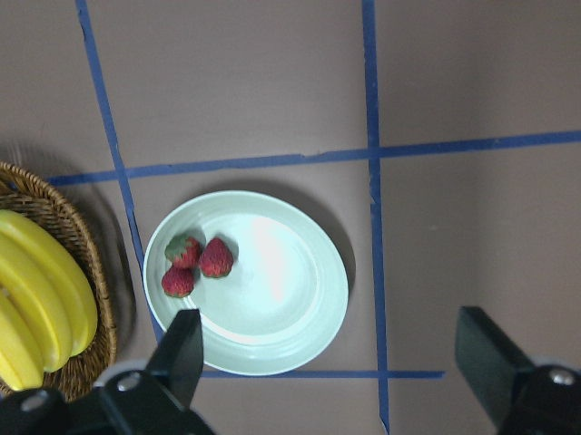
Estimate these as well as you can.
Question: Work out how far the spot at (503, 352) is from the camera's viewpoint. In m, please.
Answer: 0.113 m

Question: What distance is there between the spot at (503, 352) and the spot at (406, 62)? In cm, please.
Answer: 27.8 cm

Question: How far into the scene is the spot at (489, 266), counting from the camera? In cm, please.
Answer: 38.9 cm

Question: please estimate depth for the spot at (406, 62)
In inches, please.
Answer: 13.4 in

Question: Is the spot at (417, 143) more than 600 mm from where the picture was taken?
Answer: no

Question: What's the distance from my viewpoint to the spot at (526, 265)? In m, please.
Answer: 0.384 m

